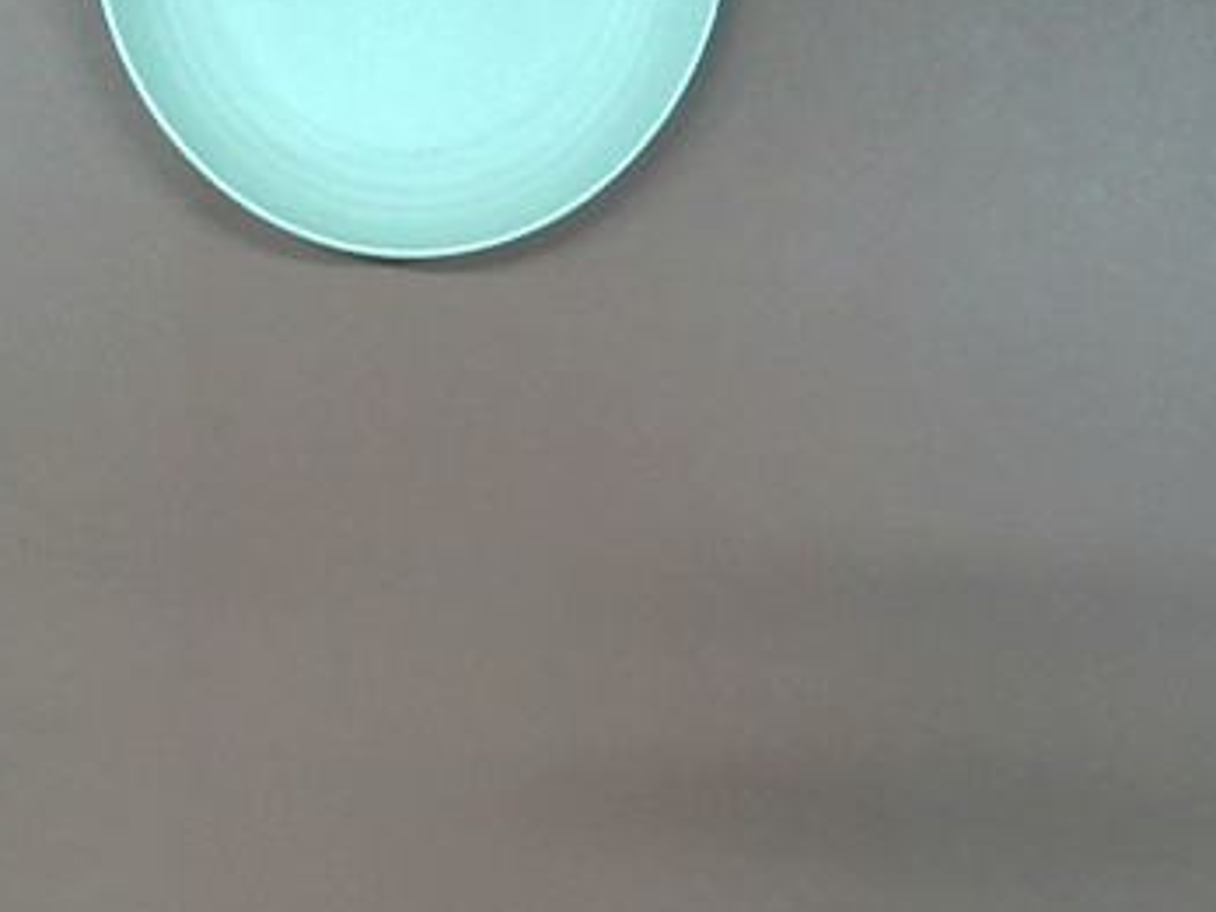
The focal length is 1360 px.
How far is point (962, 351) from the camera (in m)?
0.539
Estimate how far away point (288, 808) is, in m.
0.594
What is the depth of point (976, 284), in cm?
53.2
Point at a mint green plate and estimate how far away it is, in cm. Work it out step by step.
Pixel: (414, 29)
Endpoints: (117, 34), (707, 34)
Span in pixels = 707 - 117 = 590 px
Real span ≈ 21.5 cm
Distance from the camera = focal length × real span / span in pixels = 1360 × 21.5 / 590 = 49.6 cm
